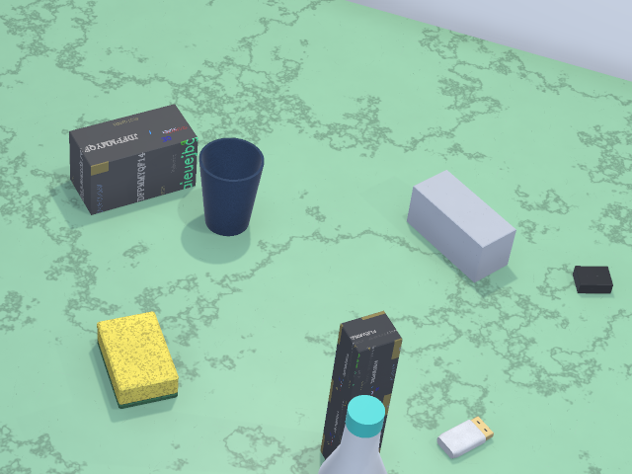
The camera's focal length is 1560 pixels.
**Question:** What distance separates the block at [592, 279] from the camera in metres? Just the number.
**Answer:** 1.67

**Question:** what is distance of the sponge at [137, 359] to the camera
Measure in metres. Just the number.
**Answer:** 1.51

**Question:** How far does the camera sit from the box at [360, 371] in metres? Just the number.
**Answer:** 1.36

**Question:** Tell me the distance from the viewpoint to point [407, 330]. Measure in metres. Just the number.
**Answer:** 1.61

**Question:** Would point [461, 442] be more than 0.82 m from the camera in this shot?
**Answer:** Yes

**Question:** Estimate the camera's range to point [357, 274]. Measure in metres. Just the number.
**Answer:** 1.66

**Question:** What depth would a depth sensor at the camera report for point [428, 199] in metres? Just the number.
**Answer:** 1.68

